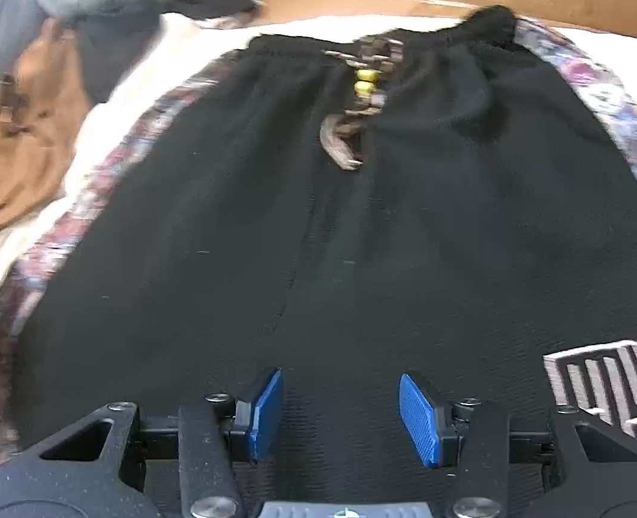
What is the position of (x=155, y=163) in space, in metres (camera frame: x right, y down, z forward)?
(-0.159, -0.092, 0.413)

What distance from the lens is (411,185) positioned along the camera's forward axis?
0.933ft

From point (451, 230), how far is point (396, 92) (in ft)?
0.446

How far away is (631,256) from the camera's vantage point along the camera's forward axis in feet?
0.700

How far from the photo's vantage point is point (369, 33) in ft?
1.428

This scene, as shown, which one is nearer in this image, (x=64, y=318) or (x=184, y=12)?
(x=64, y=318)

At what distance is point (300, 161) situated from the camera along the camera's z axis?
13.06 inches

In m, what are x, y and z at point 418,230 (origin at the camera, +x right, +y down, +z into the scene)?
(0.059, -0.017, 0.263)

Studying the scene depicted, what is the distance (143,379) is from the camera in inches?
10.39

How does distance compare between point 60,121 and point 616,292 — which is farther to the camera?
point 60,121

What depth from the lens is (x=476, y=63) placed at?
1.073 ft

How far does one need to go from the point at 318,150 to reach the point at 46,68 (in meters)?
0.496

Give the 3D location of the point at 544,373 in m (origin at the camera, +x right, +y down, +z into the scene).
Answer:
(0.108, 0.055, 0.193)

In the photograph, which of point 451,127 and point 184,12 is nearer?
point 451,127

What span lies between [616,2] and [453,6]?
0.206 metres

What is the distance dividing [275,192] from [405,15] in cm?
34.0

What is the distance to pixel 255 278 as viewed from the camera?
281mm

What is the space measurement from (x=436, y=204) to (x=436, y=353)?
0.322ft

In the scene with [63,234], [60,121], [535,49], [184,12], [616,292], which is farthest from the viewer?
[184,12]

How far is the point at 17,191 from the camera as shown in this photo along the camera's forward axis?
1.572 ft

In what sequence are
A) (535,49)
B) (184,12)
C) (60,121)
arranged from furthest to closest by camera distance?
(184,12) → (60,121) → (535,49)

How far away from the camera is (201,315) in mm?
277

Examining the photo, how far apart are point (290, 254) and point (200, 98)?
9.93 inches
